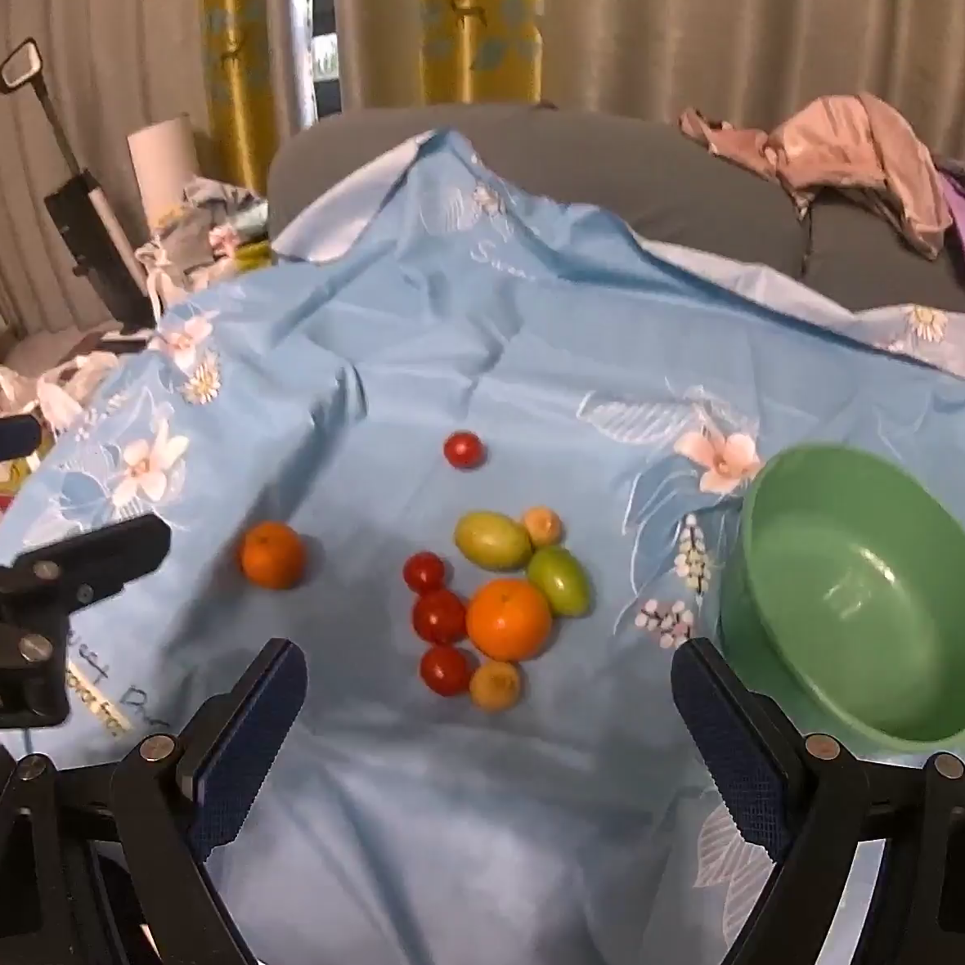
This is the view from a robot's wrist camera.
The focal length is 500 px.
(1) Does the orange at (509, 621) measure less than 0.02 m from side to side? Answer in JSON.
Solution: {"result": false}
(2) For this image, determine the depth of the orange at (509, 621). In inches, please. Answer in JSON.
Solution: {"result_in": 7.9}
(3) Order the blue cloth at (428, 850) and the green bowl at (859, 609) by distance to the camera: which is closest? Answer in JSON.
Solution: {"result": "blue cloth"}
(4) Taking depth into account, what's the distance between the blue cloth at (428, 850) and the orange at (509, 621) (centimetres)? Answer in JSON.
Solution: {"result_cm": 9.8}
